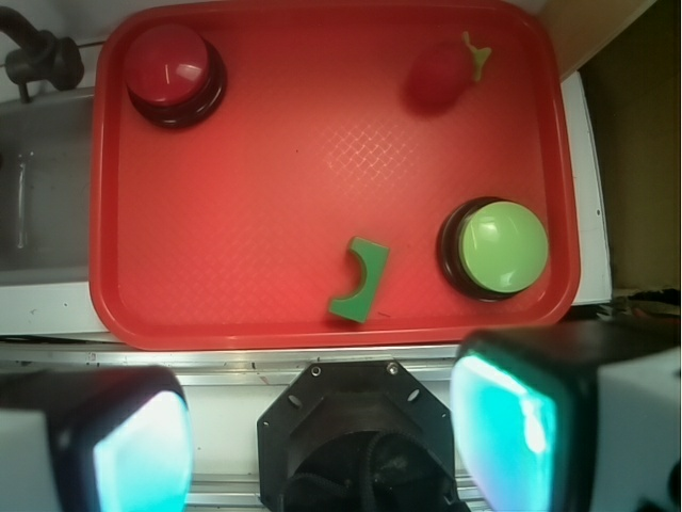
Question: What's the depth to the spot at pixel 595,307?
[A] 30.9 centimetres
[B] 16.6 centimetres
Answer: [A] 30.9 centimetres

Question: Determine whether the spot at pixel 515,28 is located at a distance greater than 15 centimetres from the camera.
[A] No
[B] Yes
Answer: [B] Yes

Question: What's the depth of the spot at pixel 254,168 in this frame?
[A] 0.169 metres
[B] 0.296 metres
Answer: [B] 0.296 metres

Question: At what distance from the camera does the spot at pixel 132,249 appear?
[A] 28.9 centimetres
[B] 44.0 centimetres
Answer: [A] 28.9 centimetres

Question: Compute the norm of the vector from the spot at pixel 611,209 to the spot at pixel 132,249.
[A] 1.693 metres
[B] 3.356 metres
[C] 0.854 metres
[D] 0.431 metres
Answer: [D] 0.431 metres

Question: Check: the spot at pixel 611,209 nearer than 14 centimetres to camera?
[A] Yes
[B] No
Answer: [B] No

